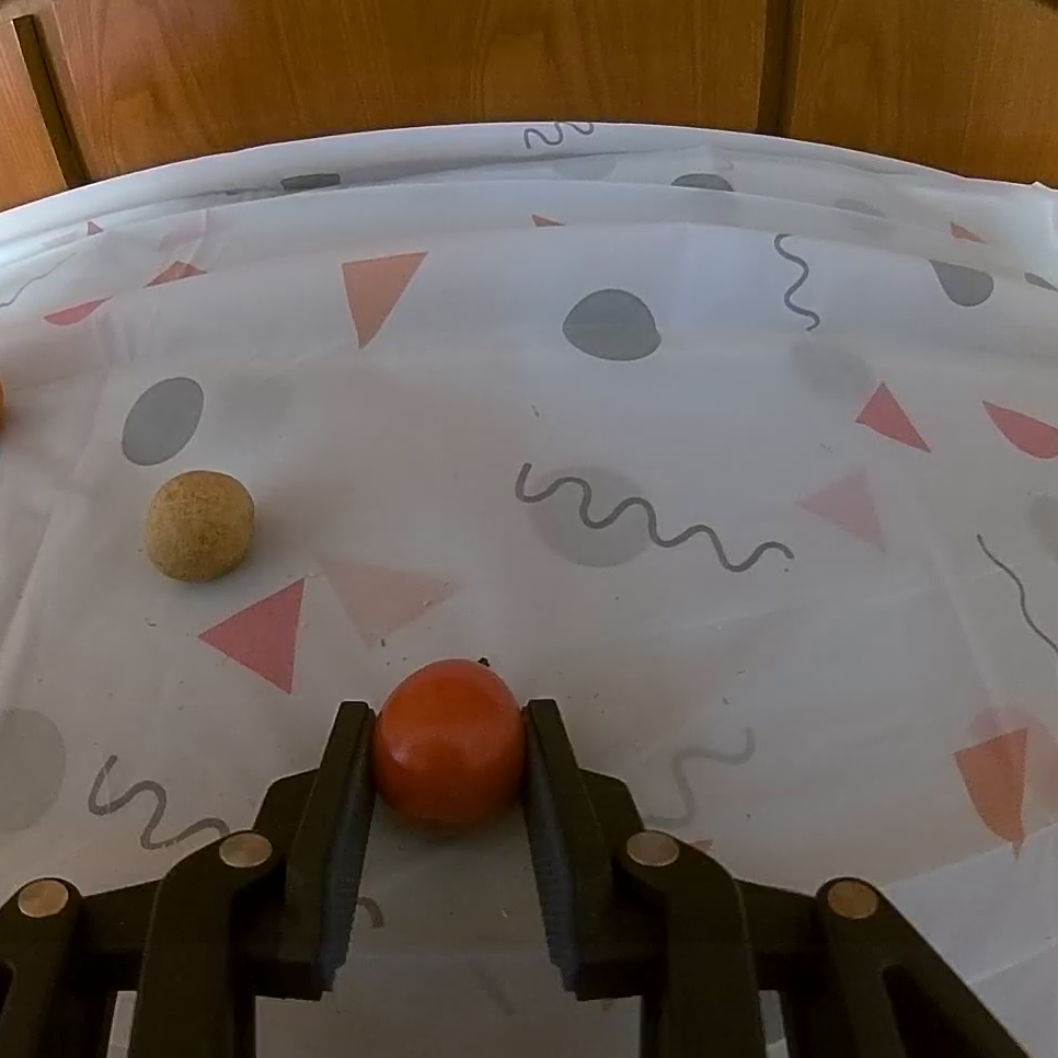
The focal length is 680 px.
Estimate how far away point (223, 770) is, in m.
0.121
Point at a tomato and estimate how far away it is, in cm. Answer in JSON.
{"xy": [450, 744], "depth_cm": 10.0}
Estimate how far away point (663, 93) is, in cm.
26.9
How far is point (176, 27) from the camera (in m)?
0.244
